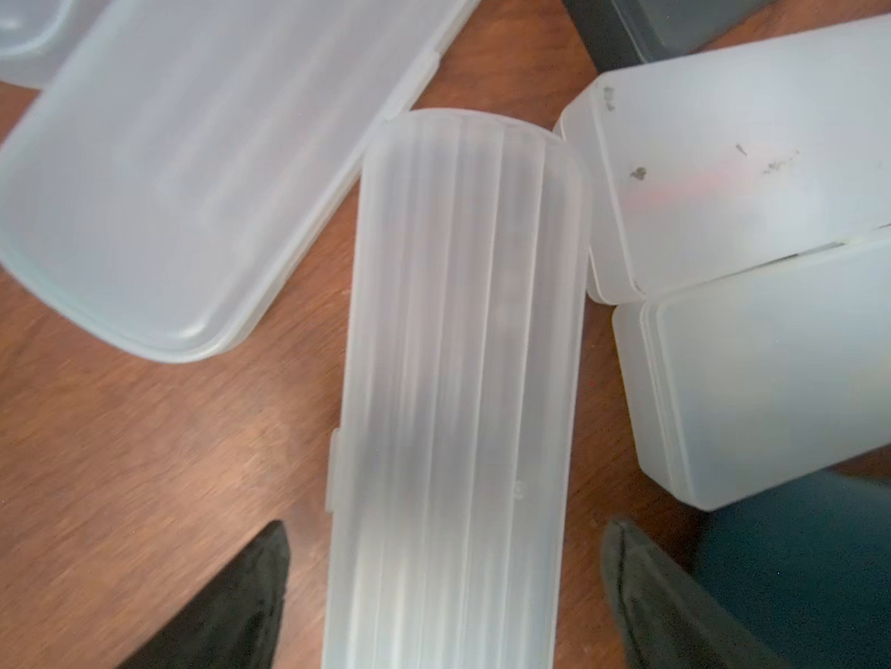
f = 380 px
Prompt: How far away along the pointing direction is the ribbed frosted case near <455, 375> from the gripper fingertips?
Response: Approx. 2.9 cm.

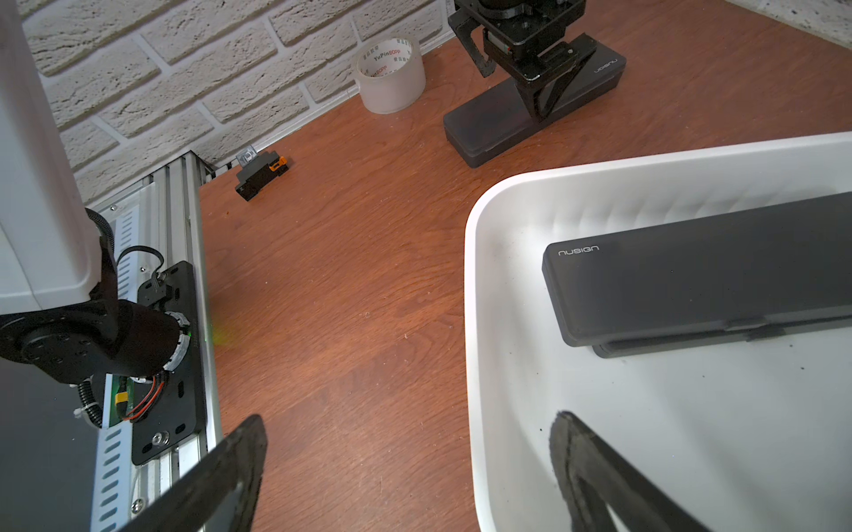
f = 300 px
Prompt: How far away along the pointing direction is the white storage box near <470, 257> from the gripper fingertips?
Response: Approx. 13.2 cm.

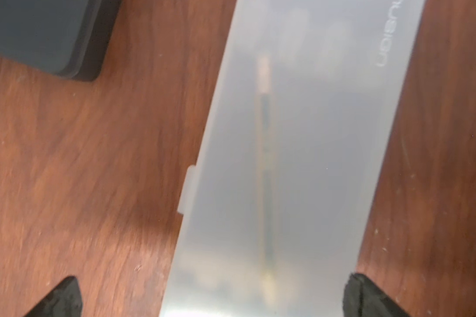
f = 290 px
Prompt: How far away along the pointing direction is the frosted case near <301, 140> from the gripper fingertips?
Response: Approx. 4.2 cm.

